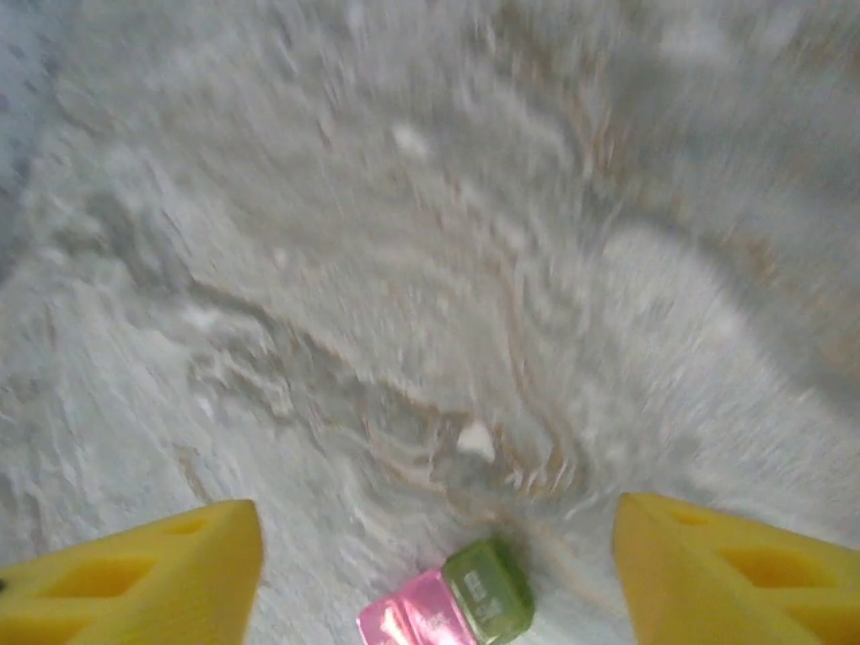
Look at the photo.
Only counting the approach direction, the case at column 450, row 608 is forward of the fingertip plane by 9.3 centimeters.
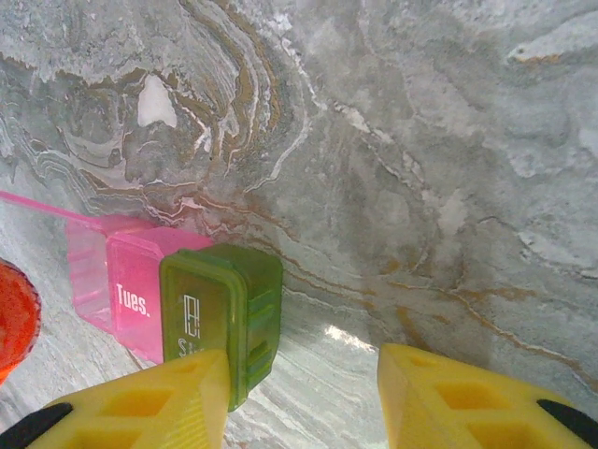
Only counting the approach direction, the pill case at column 177, row 299 is forward of the fingertip plane by 1.2 centimeters.
